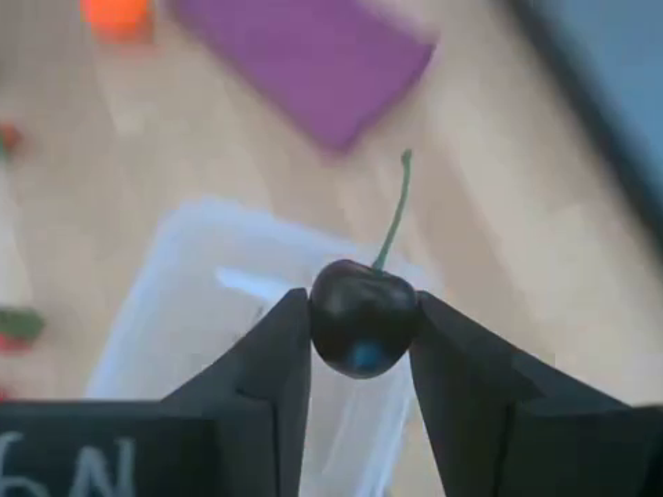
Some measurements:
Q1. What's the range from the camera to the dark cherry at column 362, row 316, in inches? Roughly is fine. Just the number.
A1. 4

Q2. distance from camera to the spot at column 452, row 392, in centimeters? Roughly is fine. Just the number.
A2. 8

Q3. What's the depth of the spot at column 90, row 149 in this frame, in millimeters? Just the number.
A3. 362

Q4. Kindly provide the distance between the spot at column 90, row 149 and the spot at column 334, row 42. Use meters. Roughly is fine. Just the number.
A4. 0.22

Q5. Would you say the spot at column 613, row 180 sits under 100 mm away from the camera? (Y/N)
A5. N

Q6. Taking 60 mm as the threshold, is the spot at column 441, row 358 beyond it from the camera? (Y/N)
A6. Y

